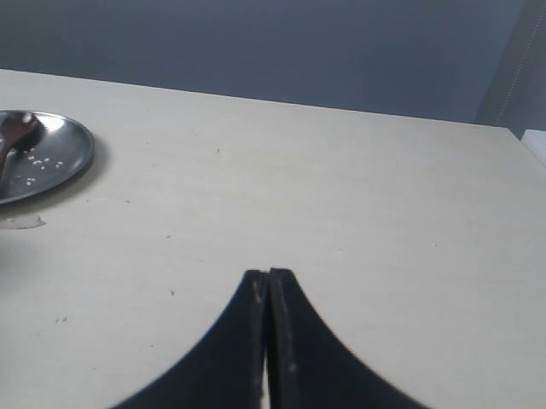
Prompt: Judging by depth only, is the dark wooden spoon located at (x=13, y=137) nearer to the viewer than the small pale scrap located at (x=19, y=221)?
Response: No.

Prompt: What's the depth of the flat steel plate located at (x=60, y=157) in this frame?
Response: Approx. 18.4in.

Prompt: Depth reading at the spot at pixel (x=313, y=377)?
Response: Approx. 2.7in.

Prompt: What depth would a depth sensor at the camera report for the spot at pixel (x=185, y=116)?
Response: Approx. 23.3in.

